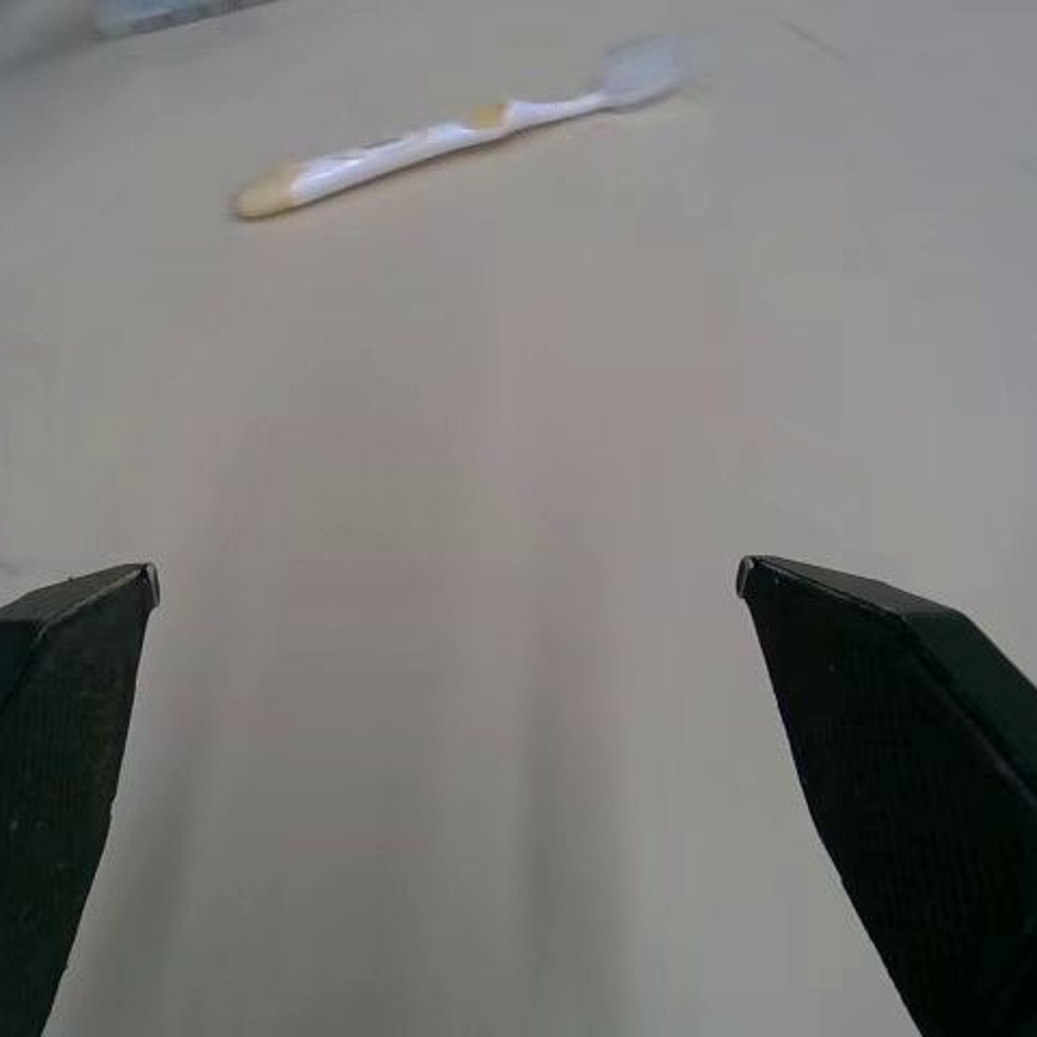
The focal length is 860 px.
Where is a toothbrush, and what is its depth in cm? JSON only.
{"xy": [640, 74], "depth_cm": 32.6}
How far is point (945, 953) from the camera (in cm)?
6.7
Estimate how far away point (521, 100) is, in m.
0.319
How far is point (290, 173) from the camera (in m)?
0.306
